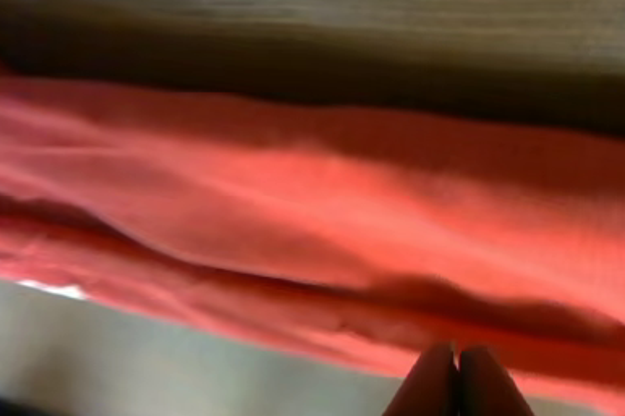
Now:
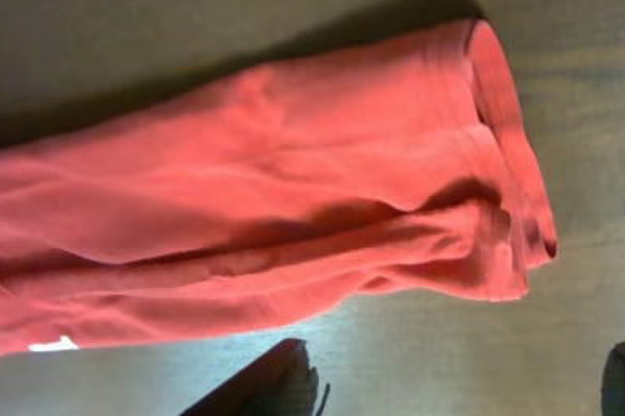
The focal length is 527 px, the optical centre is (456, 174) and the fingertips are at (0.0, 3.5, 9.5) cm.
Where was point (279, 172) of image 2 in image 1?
[479, 239]
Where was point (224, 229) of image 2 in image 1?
[365, 274]
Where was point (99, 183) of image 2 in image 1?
[183, 171]
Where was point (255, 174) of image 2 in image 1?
[437, 229]
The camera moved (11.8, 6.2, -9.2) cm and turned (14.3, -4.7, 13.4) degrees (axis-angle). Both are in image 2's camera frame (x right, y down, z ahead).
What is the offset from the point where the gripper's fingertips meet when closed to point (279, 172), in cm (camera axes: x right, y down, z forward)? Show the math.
Match in image 1: (479, 239)
Lens distortion: small
Corrected for the turn = (479, 239) rotated by (-14.3, 4.7, -13.4) degrees = (557, 367)
Parallax in x = 557 - 279 = 278 px
Pixels from centre = 557 - 456 = 101 px
Depth = (focal length * move right - pixels from centre * move ahead) / parallax = (527 * 11.8 - 101 * (-9.2)) / 278 = (6218.6 - (-929.2)) / 278 = 7147.8 / 278 = 25.7 cm
Right of the camera = (x - centre x) * depth / focal length = (279 - 456) * 25.7 / 527 = -8.6 cm
Down from the camera = (y - centre y) * depth / focal length = (172 - 174) * 25.7 / 527 = -0.1 cm
Offset = (right, down, depth) - fingertips = (-8.6, -0.1, 25.7) - (0.0, 3.5, 9.5) = (-8.6, -3.6, 16.2) cm
Is that point where the fingertips would close? no
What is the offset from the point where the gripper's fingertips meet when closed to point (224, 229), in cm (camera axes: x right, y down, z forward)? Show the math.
Match in image 1: (365, 274)
Lens distortion: small
Corrected for the turn = (365, 274) rotated by (-14.3, 4.7, -13.4) degrees = (447, 433)
Parallax in x = 447 - 224 = 223 px
Pixels from centre = 447 - 456 = -9 px
Depth = (focal length * move right - pixels from centre * move ahead) / parallax = (527 * 11.8 - (-9) * (-9.2)) / 223 = (6218.6 - 82.8) / 223 = 6135.8 / 223 = 27.5 cm
Right of the camera = (x - centre x) * depth / focal length = (224 - 456) * 27.5 / 527 = -12.1 cm
Down from the camera = (y - centre y) * depth / focal length = (229 - 174) * 27.5 / 527 = 2.9 cm
Offset = (right, down, depth) - fingertips = (-12.1, 2.9, 27.5) - (0.0, 3.5, 9.5) = (-12.1, -0.6, 18.0) cm
Is that point where the fingertips would close? no
